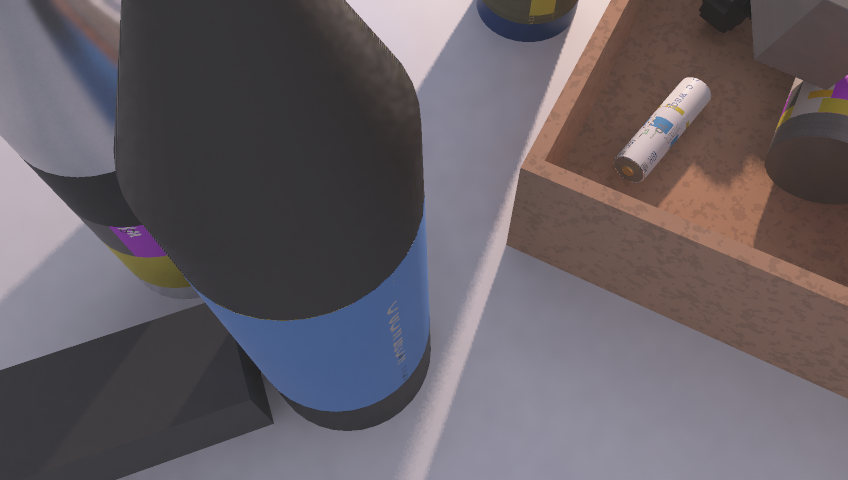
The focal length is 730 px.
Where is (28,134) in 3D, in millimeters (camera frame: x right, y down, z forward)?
(-128, -34, 236)

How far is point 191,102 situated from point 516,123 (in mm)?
285

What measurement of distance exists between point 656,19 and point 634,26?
1.4cm

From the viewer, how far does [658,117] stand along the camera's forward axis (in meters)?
0.379

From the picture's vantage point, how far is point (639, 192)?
0.379m

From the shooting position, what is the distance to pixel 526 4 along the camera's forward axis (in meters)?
0.401

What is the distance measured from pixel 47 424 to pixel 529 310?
21.5 centimetres

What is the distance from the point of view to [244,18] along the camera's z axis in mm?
128

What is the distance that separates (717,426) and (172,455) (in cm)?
24.4

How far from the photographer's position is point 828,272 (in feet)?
1.174

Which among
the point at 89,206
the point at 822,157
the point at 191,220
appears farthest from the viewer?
the point at 822,157

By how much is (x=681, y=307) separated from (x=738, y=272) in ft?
0.165

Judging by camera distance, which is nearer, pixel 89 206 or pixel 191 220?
pixel 191 220

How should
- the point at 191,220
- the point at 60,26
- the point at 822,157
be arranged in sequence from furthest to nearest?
1. the point at 822,157
2. the point at 60,26
3. the point at 191,220

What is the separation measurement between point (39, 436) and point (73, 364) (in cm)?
3.0

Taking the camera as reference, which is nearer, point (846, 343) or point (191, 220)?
point (191, 220)

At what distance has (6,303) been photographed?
14.29 inches

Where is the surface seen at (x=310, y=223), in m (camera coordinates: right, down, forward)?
(-0.025, -0.004, 0.160)

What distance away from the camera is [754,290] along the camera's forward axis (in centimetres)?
29.6

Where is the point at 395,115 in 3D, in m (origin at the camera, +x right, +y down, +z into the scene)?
(-0.007, -0.029, 0.167)

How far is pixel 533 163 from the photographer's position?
0.998 feet

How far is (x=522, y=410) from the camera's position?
13.18 inches

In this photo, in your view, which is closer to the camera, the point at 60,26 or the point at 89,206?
the point at 60,26
